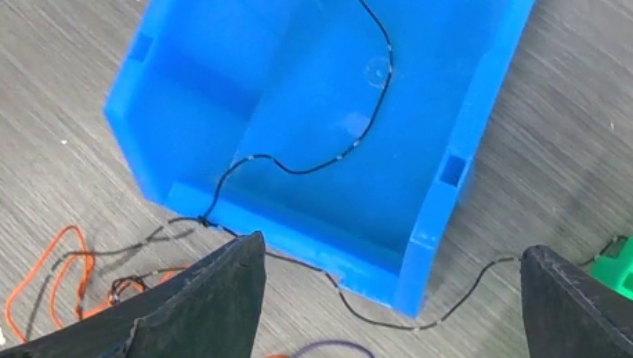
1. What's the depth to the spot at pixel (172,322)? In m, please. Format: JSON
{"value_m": 0.096}
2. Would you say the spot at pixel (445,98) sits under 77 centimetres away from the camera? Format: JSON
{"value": true}
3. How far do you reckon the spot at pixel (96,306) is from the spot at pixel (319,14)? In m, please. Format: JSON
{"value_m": 0.219}
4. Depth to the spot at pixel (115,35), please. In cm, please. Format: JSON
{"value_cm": 40.0}
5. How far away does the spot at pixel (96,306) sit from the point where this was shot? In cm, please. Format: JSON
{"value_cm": 37.5}
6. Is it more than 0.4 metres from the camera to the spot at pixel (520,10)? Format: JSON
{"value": false}
